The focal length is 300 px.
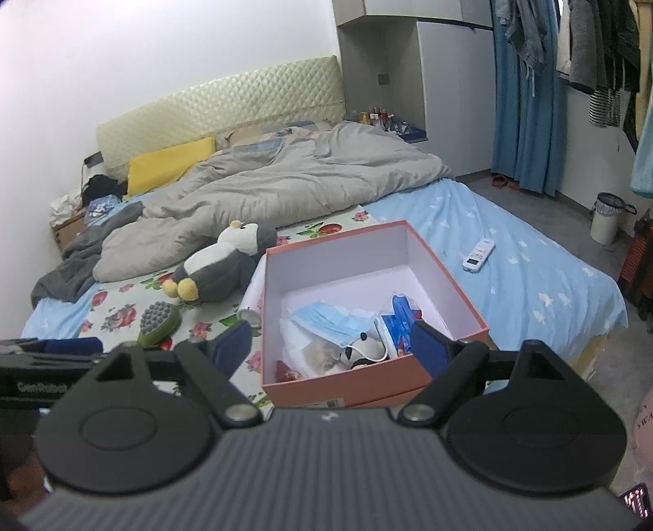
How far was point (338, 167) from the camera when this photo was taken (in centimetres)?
109.2

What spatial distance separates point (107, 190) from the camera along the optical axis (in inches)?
65.11

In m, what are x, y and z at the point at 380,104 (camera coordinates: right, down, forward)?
(0.384, -1.168, 2.181)

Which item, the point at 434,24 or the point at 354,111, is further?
the point at 354,111

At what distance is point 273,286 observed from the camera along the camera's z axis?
0.615m

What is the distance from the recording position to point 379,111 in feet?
6.995

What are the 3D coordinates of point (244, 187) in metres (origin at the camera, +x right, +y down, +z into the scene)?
(-0.302, -0.225, 1.008)

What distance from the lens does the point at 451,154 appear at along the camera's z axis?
2113 mm

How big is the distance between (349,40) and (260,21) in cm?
67.3

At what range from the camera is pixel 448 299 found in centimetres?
48.9

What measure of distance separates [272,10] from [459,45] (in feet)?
4.464

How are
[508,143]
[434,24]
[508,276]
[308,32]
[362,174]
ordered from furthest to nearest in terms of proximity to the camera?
[508,143] > [308,32] > [434,24] > [362,174] > [508,276]

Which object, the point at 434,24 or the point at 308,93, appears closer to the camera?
the point at 434,24

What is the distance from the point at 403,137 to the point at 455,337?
1.745 metres

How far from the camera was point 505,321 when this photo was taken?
49.8 centimetres

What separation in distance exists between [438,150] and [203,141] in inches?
65.96

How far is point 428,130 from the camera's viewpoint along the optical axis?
193.9 cm

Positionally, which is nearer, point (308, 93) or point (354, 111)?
point (308, 93)

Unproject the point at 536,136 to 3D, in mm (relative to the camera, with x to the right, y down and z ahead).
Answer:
(1518, -862, 1756)

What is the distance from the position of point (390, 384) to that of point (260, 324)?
1.050 feet

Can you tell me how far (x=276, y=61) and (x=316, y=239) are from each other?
184.1 centimetres

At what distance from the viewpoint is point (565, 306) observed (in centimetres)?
49.4

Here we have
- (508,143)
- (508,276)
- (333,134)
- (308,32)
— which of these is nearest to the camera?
(508,276)
